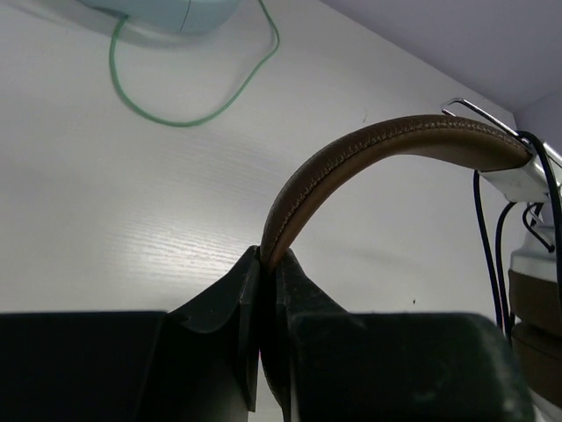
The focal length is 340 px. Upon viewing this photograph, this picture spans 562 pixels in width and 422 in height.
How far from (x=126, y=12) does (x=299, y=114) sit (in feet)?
0.657

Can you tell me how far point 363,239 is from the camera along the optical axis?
1.307 feet

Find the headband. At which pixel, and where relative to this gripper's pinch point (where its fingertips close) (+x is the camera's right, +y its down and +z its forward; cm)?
[369,149], offset (3.6, -3.9, -2.9)

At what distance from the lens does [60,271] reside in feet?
0.786

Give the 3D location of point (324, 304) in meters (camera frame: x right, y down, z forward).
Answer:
(0.010, 0.022, 0.085)

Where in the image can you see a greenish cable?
[180, 124]

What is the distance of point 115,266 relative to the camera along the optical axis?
0.258 meters

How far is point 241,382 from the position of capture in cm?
7.2

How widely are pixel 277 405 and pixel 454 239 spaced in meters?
0.345

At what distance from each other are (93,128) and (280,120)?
19.2 centimetres

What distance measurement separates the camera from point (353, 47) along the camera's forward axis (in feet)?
1.677

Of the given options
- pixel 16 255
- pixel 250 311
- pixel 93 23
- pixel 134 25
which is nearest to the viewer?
pixel 250 311

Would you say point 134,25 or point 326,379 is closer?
point 326,379

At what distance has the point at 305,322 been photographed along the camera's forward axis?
34 mm

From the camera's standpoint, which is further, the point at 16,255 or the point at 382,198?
the point at 382,198

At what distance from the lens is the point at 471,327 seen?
34 mm

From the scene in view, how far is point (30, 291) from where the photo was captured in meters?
0.227

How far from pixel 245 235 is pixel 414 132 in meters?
0.222

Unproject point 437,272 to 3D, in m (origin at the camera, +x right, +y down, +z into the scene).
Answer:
(0.202, 0.073, 0.448)

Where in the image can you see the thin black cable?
(482, 230)
